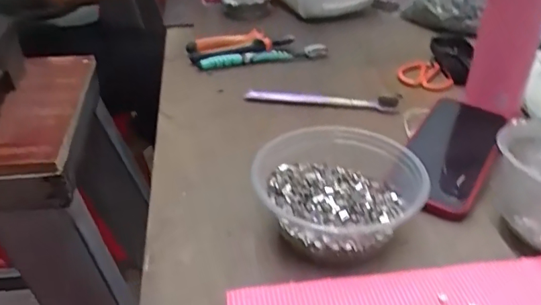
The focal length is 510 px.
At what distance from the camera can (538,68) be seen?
2.125ft

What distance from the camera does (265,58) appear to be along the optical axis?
0.710 metres

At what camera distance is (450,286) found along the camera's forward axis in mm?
364

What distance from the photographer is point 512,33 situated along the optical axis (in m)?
0.542

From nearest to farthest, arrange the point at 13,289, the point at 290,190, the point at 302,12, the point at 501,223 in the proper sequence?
the point at 290,190 → the point at 501,223 → the point at 302,12 → the point at 13,289

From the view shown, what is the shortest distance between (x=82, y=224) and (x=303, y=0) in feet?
1.567

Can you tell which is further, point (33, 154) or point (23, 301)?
point (23, 301)

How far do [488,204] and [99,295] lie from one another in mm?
504

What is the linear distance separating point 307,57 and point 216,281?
0.427 metres

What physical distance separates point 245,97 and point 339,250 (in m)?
0.304

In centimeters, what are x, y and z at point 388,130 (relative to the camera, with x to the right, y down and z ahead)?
(13.7, -2.5, 59.2)

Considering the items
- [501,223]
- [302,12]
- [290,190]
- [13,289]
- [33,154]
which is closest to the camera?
[290,190]

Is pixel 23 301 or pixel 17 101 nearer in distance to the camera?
pixel 17 101

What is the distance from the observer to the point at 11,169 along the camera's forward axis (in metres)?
0.578

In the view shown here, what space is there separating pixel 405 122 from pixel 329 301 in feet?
0.948

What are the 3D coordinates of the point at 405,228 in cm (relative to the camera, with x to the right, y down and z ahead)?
(11.3, 6.3, 42.5)

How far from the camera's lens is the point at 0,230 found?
0.619 metres

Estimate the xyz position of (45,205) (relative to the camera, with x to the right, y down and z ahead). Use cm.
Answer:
(-26.7, 6.3, 60.7)

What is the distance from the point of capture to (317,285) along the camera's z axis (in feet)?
1.201

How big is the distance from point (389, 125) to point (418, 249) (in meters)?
0.209

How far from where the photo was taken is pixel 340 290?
1.178 ft

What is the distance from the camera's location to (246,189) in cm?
45.3

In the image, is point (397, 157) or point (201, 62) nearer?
point (397, 157)
